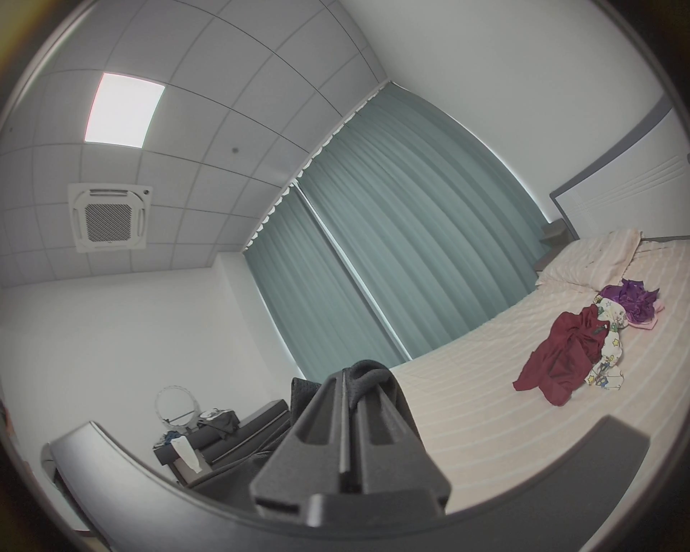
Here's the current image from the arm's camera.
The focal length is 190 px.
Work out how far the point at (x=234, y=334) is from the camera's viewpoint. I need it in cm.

247.3 cm

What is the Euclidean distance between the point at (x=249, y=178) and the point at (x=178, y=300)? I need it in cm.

192.5 cm

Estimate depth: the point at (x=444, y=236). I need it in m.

1.516 m

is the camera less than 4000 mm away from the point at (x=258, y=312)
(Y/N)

Y

